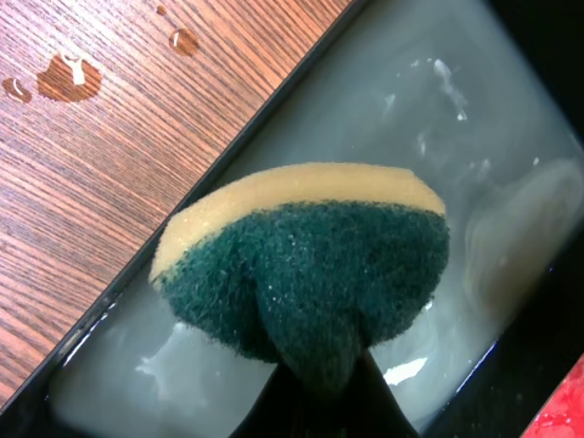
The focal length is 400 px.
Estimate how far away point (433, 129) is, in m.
0.185
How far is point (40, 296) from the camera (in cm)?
14.7
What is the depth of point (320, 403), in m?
0.076
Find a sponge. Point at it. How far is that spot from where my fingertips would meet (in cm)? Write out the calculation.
Where the fingertips would meet: pixel (324, 359), depth ≈ 9.5 cm
Sponge: pixel (299, 262), depth ≈ 7.2 cm
Forward = object depth - fingertip depth = 7.2 - 9.5 = -2.3 cm
Right of the fingertips ≈ -0.4 cm
Down from the fingertips ≈ -2.6 cm
Distance = √(forward² + right² + down²) = √((-2.3)² + (-0.4)² + (-2.6)²) = 3.5 cm
